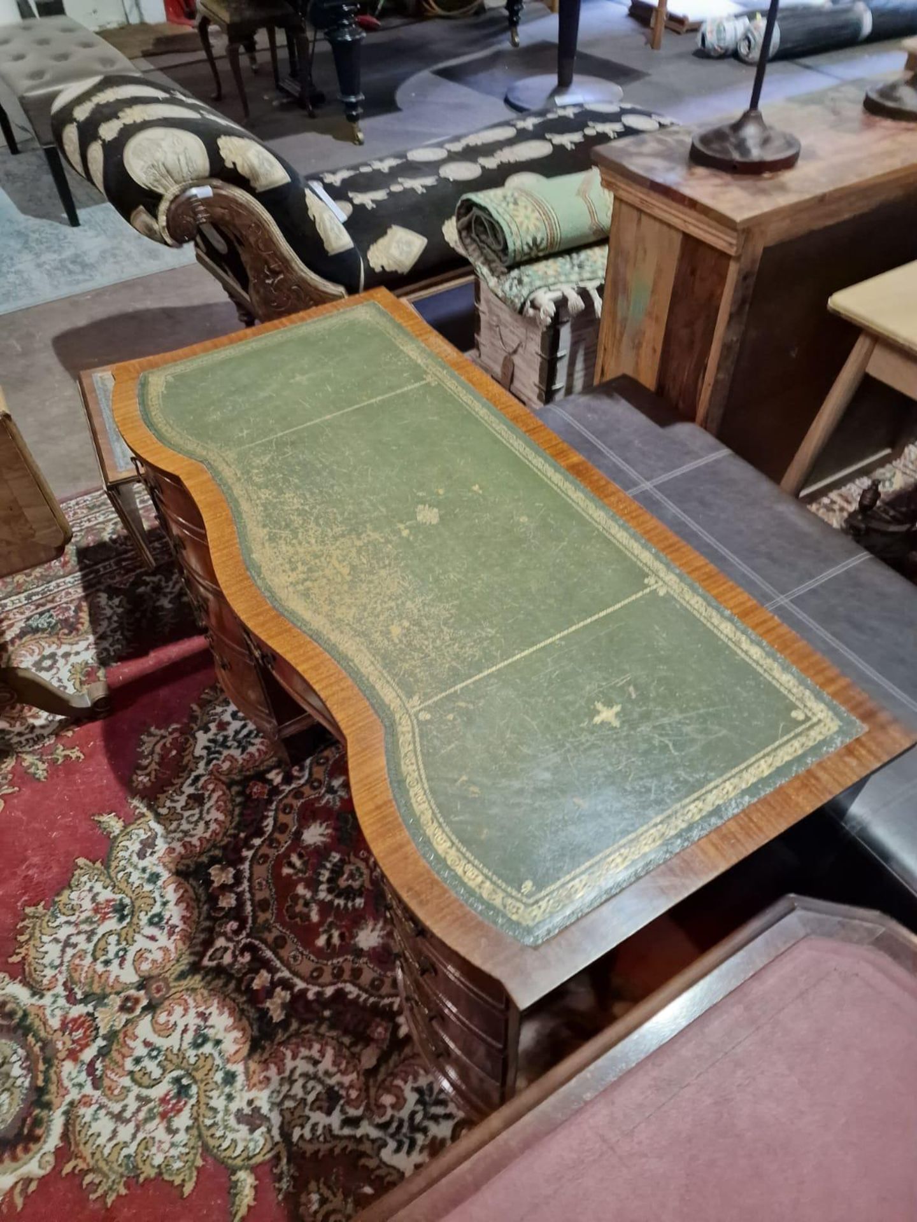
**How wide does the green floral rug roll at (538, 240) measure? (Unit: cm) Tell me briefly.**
About 42 cm, judging by the image.

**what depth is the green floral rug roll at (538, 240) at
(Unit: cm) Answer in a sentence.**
It's roughly 306 cm from the lens.

